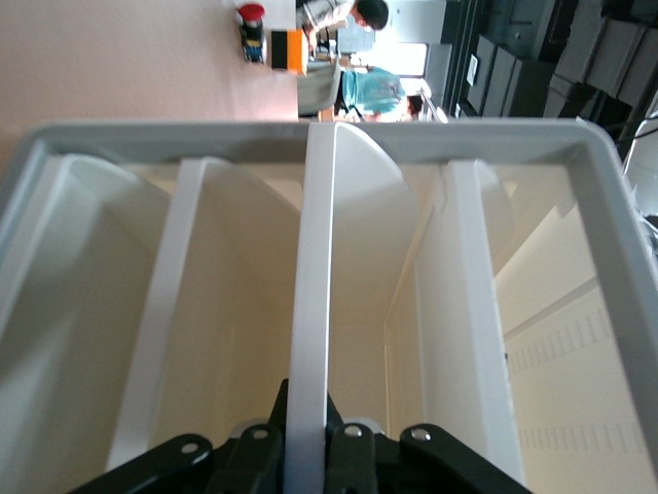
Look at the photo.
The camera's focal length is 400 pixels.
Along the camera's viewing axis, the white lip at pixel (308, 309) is 14 cm out.
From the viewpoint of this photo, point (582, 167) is 19 cm away.
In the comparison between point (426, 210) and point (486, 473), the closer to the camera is point (486, 473).
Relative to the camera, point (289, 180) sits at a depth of 22 cm.
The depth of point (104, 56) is 26 cm.
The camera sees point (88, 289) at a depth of 21 cm.
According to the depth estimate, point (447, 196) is 20 cm from the camera.
